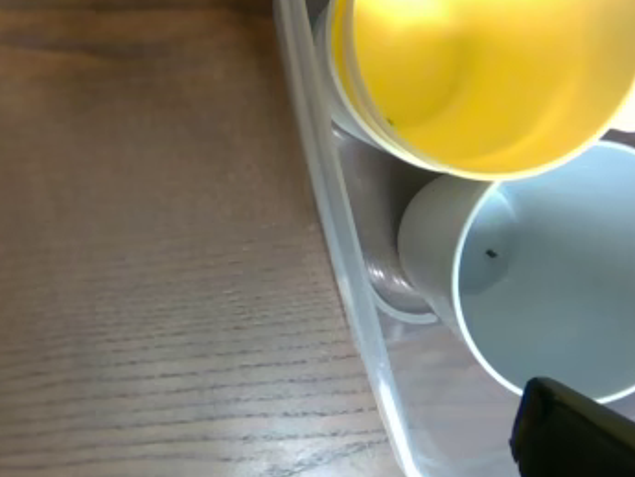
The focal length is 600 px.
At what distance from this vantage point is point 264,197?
25.5 cm

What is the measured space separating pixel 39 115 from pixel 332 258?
0.452 ft

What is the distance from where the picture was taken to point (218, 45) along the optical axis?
24.3 cm

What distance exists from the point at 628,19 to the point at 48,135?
0.668ft

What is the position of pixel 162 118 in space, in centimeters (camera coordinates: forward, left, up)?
(24.3, 6.5, 5.0)

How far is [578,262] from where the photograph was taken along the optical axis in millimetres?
230

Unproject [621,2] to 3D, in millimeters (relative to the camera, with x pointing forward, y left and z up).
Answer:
(156, -74, 58)

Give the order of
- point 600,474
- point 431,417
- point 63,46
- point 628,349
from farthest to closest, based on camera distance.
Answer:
point 431,417, point 63,46, point 628,349, point 600,474

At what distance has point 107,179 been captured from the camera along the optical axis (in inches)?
9.54

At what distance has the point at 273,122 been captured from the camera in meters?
0.25

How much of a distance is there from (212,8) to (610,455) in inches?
8.51

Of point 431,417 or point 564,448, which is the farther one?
point 431,417

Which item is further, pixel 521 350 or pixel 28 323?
pixel 28 323

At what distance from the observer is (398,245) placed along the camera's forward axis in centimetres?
26.2

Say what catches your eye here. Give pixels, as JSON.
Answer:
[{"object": "yellow cup", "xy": [490, 26]}]

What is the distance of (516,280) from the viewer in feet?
0.85

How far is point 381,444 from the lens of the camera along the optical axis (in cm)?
28.0

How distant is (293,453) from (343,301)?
72mm
